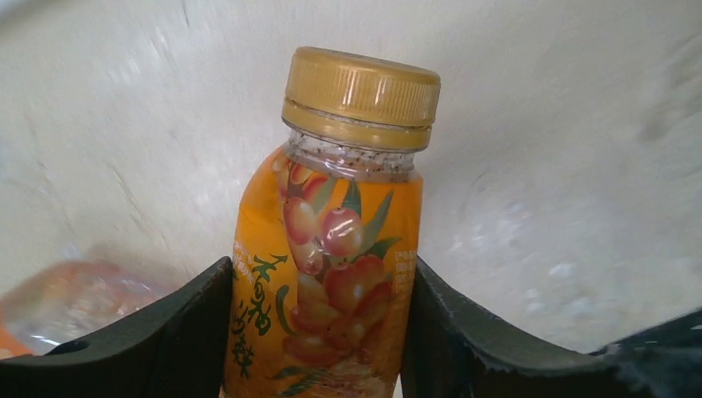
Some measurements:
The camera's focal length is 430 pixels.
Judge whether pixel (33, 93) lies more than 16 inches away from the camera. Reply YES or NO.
NO.
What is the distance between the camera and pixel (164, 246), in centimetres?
Roughly 24.1 centimetres.
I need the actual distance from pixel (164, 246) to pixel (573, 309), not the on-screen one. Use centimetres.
Roughly 23.4 centimetres.
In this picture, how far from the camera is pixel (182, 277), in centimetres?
Roughly 24.4 centimetres.
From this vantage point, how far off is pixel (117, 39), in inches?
Roughly 8.6 inches.
